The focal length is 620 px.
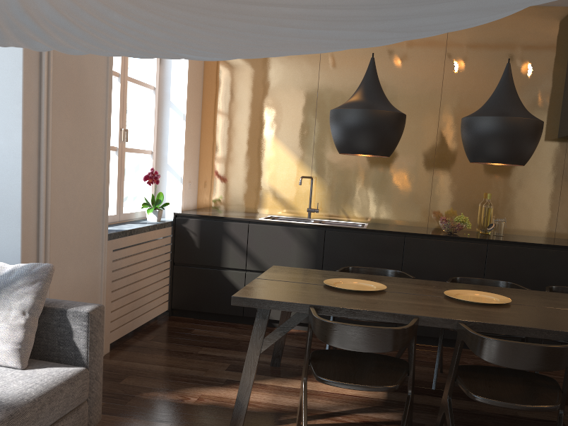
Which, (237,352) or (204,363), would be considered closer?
(204,363)

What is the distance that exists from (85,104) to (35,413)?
6.54 ft

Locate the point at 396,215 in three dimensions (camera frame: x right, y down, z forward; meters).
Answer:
(1.01, 0.03, 5.59)

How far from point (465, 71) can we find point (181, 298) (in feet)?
10.2

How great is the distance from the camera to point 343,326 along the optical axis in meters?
2.64

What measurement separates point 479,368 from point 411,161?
282 centimetres

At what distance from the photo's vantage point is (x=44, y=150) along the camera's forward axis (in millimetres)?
3208

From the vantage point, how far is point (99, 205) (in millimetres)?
3919

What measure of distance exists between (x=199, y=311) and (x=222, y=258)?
501 millimetres

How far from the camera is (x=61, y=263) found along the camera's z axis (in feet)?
11.5

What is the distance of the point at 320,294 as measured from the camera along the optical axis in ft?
10.6

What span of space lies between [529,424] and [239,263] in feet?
8.43

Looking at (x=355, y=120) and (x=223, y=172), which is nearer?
(x=355, y=120)

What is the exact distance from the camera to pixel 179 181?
214 inches

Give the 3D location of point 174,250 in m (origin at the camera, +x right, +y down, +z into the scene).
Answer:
(-0.92, 0.32, 5.24)

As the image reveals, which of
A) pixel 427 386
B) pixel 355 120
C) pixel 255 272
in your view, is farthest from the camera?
pixel 255 272

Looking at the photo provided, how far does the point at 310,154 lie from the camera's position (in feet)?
18.7

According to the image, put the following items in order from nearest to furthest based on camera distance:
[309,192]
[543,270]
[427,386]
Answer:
[427,386] < [543,270] < [309,192]

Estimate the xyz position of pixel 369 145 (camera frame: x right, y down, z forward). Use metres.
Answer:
(0.45, -0.35, 3.28)

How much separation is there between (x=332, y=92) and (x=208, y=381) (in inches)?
116

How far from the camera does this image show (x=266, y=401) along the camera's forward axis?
3.47 meters

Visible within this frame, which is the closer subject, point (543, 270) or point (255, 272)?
point (543, 270)

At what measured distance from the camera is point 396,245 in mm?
4910
